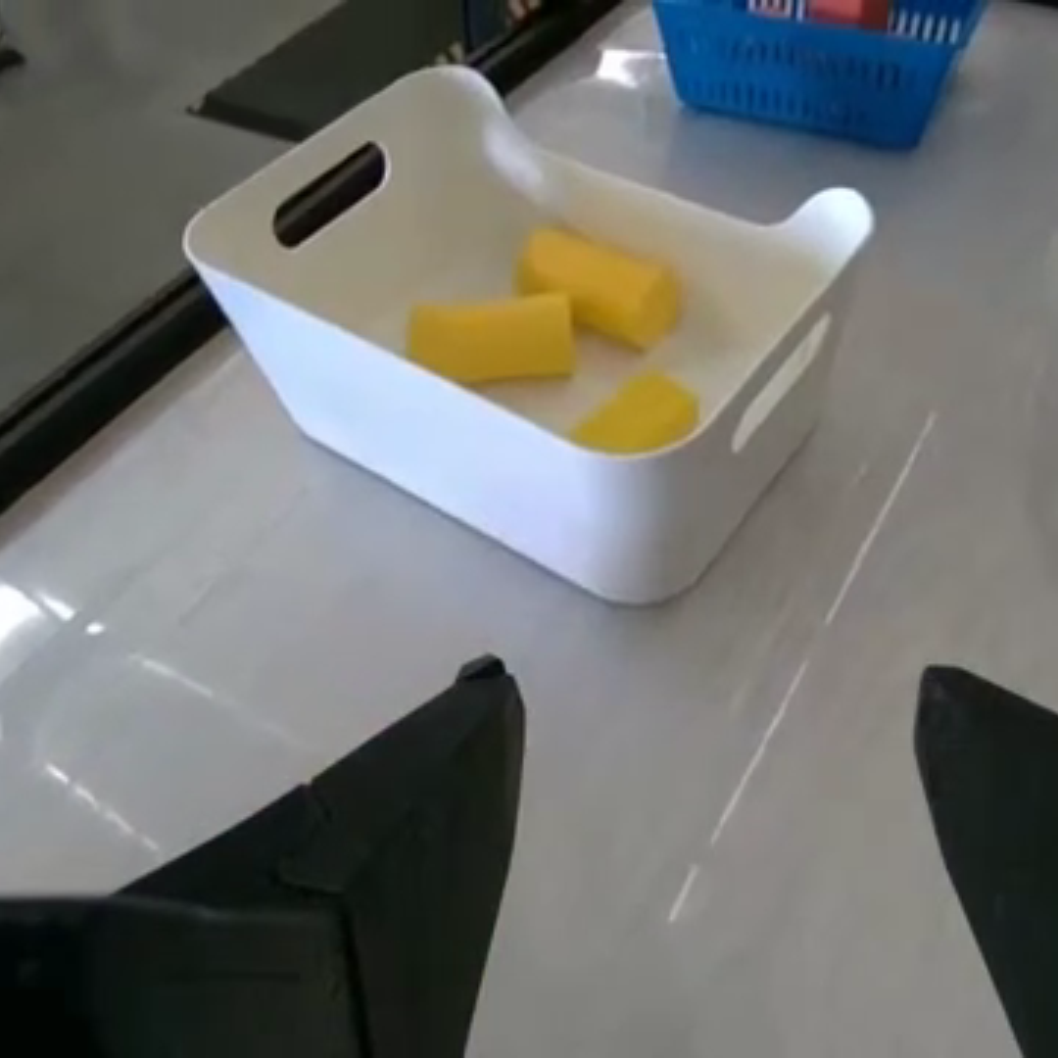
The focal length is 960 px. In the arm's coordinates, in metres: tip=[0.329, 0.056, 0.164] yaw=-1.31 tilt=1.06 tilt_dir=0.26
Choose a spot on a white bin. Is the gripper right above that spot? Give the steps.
White bin: pixel (618, 518)
Spot straight below the gripper: (686, 1055)
Offset right in the image: about -0.017 m
Offset up in the image: about 0.127 m
Image right, in the arm's axes = (cos(yaw), sin(yaw)) = (cos(-1.31), sin(-1.31)) = (0.258, -0.966)
Image up, in the arm's axes = (-sin(yaw), cos(yaw)) = (0.966, 0.258)
Move = offset right * image right + offset up * image up = -0.017 * (0.258, -0.966) + 0.127 * (0.966, 0.258) = (0.118, 0.049) m
Goal = tip + move = (0.329, 0.056) + (0.118, 0.049) = (0.447, 0.105) m
Distance to move = sqrt(0.118^2 + 0.049^2) = 0.128 m
Lined up (within 0.02 m)? 0.128 >= 0.02, so no
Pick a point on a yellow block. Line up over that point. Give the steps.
Yellow block: pixel (624, 292)
Spot straight below the gripper: (686, 1055)
Offset right in the image: about -0.016 m
Offset up in the image: about 0.249 m
Image right, in the arm's axes = (cos(yaw), sin(yaw)) = (cos(-1.31), sin(-1.31)) = (0.258, -0.966)
Image up, in the arm's axes = (-sin(yaw), cos(yaw)) = (0.966, 0.258)
Move = offset right * image right + offset up * image up = -0.016 * (0.258, -0.966) + 0.249 * (0.966, 0.258) = (0.236, 0.080) m
Goal = tip + move = (0.329, 0.056) + (0.236, 0.080) = (0.565, 0.136) m
Distance to move = sqrt(0.236^2 + 0.080^2) = 0.249 m
Lined up before the move (within 0.02 m)? 0.249 >= 0.02, so no
